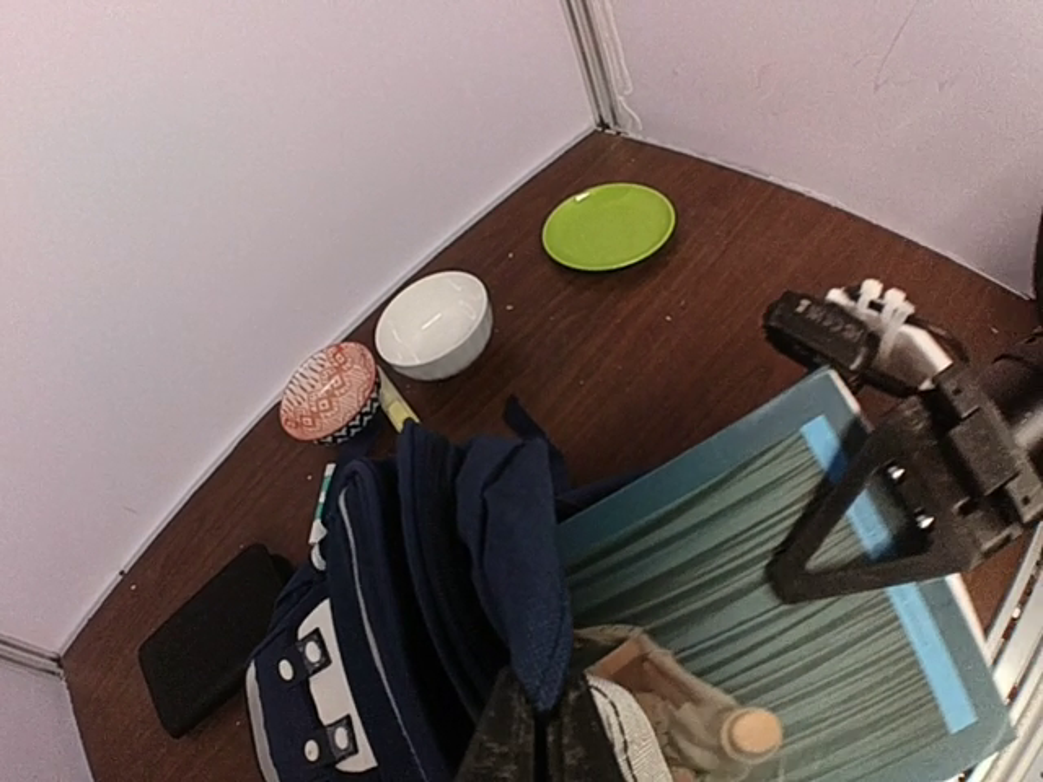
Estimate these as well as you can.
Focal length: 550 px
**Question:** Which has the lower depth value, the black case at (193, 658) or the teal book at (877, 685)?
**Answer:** It's the teal book.

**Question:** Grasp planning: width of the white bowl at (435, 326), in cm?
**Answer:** 11.6 centimetres wide.

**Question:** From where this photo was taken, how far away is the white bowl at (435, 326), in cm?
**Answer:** It's about 55.6 centimetres away.

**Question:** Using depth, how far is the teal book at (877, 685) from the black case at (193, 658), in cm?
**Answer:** I get 55.1 centimetres.

